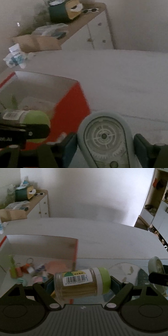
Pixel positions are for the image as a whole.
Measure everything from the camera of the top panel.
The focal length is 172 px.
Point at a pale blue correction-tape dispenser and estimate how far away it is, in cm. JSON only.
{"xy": [104, 144], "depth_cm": 12.9}
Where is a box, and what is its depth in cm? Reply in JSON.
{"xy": [71, 105], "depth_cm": 36.3}
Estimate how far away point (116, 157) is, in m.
0.125
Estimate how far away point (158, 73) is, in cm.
50.1
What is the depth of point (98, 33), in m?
1.103
